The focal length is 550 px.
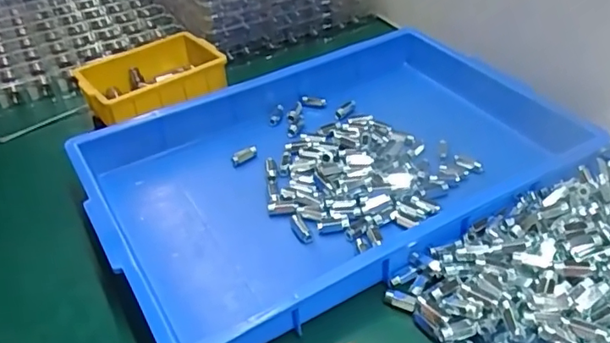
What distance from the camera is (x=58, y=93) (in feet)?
2.268

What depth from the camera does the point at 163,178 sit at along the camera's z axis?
0.552m

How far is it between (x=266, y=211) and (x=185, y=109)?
154 mm

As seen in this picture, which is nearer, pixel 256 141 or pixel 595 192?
pixel 595 192

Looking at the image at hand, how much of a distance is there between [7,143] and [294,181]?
0.344 metres

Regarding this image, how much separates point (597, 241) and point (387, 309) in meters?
0.161

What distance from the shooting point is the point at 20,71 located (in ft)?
2.326

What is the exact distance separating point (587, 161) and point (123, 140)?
0.440 meters

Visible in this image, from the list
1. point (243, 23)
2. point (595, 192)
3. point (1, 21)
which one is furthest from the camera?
point (1, 21)

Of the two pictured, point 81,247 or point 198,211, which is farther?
point 81,247

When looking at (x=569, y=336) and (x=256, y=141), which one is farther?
(x=256, y=141)

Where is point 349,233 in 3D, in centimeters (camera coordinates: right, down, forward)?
(3.8, 5.3, 46.6)

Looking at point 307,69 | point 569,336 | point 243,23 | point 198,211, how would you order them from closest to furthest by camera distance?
1. point 569,336
2. point 198,211
3. point 307,69
4. point 243,23

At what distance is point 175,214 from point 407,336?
0.240 meters

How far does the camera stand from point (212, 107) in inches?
22.87

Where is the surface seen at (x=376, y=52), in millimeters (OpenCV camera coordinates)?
(86, -144, 664)

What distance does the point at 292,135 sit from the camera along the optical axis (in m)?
0.586

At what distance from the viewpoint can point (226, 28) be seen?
2.306 feet

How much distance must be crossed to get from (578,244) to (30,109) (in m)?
0.621

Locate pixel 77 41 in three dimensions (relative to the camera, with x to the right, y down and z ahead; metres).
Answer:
(-0.307, -0.174, 0.755)

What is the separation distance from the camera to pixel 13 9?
870 mm

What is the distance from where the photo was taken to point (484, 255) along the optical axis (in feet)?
1.333

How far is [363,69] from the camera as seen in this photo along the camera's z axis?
0.662 meters
